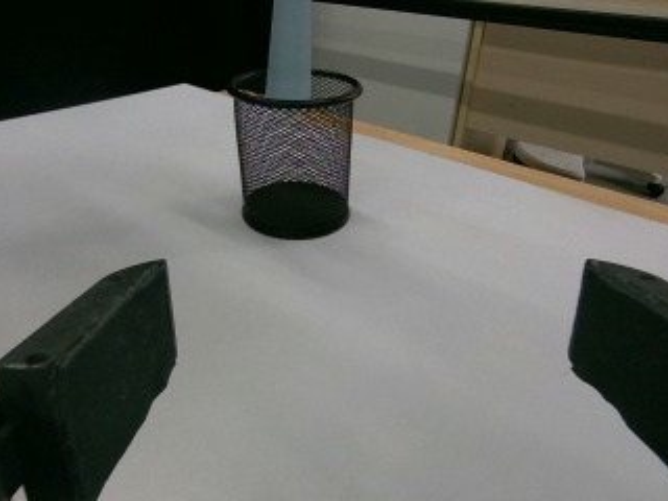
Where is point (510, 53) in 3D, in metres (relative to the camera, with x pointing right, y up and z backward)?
(0.519, 0.581, -1.330)

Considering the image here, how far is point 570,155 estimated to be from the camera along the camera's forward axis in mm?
1917

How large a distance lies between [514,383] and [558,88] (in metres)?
1.323

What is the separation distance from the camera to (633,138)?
1241 millimetres

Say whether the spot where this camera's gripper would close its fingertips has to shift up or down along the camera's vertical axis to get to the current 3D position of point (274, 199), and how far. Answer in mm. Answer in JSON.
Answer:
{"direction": "up", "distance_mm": 41}

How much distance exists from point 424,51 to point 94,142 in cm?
125.1

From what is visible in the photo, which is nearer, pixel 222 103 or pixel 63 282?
pixel 63 282

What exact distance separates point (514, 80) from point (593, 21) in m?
0.444

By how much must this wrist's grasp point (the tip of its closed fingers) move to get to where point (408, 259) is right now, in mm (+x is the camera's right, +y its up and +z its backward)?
(41, 0, -193)

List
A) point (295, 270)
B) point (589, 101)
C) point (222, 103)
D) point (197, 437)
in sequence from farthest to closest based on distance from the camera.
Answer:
point (589, 101)
point (222, 103)
point (295, 270)
point (197, 437)

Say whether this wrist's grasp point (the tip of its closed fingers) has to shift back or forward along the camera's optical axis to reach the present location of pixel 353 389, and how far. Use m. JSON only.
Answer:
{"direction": "forward", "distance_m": 0.100}

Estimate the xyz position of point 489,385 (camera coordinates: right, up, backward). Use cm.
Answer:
(7.4, -6.5, -21.7)

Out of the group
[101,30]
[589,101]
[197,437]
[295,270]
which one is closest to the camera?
[197,437]

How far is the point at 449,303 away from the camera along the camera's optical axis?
0.269 m

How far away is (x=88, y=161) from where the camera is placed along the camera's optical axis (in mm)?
418

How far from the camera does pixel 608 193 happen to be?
45.5cm

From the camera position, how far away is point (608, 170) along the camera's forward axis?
1.917 m

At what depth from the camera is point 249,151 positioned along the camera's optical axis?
0.296 metres

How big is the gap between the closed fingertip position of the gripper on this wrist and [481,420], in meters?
0.125

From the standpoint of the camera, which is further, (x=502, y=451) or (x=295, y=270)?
(x=295, y=270)

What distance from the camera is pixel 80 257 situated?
29.1 cm

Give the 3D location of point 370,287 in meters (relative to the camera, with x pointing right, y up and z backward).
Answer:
(0.022, -0.022, -0.278)

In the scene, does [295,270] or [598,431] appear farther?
[295,270]

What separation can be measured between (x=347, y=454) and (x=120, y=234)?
224mm

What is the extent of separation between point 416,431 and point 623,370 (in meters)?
0.128

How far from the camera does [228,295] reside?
0.266m

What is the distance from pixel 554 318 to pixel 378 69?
58.33 inches
